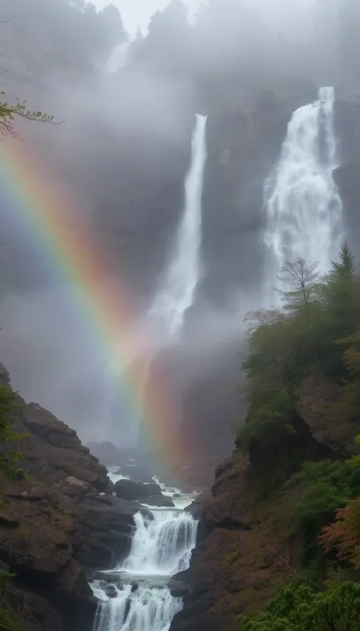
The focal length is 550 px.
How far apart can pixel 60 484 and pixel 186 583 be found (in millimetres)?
16186

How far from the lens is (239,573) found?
2684 centimetres

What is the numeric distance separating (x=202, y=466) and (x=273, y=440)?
158 ft

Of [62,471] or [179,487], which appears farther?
[179,487]

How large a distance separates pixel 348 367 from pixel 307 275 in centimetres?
1076

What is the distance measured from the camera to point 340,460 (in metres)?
24.1

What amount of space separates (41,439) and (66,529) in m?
15.8

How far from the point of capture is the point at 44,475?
155ft

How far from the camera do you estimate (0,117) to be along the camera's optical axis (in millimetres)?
7211

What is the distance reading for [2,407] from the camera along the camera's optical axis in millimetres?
11452

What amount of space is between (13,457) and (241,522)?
70.4 ft

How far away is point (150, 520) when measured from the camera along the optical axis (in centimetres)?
4736

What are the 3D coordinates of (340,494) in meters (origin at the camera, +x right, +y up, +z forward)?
(5.95, -6.63, 20.54)

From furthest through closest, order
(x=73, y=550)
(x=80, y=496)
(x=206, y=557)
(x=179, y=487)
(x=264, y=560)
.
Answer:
(x=179, y=487) > (x=80, y=496) > (x=73, y=550) > (x=206, y=557) > (x=264, y=560)

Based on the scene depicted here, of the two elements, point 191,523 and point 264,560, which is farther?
point 191,523

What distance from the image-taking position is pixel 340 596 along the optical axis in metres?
6.73

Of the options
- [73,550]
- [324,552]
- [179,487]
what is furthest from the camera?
[179,487]

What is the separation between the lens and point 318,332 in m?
30.8

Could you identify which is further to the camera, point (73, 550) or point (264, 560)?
point (73, 550)

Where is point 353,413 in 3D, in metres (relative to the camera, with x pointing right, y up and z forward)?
(8.07, -4.56, 25.60)

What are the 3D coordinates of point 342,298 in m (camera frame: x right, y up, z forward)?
(9.10, 0.94, 30.57)

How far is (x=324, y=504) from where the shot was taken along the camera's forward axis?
20.5 metres

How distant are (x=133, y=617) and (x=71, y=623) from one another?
383 centimetres
